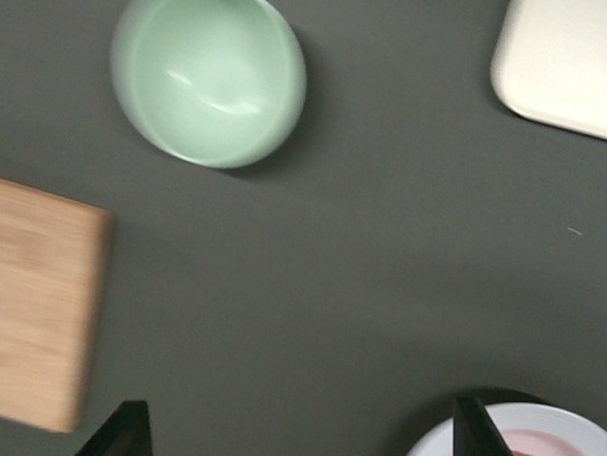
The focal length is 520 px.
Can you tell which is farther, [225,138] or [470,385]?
[470,385]

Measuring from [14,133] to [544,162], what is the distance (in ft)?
1.532

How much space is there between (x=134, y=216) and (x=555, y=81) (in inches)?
14.95

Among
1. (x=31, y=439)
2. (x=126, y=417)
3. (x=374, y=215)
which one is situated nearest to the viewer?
(x=126, y=417)

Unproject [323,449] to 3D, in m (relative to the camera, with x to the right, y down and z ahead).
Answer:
(0.021, 0.222, 0.514)

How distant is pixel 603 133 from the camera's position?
1.338ft

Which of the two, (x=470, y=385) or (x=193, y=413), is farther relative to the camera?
(x=193, y=413)

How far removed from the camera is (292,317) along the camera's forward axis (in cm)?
48.6

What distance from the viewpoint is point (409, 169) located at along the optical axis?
0.442 meters

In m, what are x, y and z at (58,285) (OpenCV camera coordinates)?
(-0.226, 0.053, 0.493)

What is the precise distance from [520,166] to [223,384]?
0.343 m

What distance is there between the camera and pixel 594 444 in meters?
0.449

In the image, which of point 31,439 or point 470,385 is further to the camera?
point 31,439

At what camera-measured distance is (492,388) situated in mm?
476

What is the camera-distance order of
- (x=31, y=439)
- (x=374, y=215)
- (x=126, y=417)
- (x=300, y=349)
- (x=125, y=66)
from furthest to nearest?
(x=31, y=439) > (x=300, y=349) > (x=374, y=215) > (x=125, y=66) > (x=126, y=417)

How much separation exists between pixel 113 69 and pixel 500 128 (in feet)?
1.093

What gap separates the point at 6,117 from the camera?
0.479 m

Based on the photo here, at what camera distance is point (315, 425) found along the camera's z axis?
1.671 feet

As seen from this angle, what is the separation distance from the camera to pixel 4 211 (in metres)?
0.483

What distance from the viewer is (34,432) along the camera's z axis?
0.551 meters

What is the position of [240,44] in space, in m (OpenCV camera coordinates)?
(-0.050, -0.148, 0.427)

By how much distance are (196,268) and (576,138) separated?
1.155 ft

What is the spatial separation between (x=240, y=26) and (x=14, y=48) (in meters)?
0.205
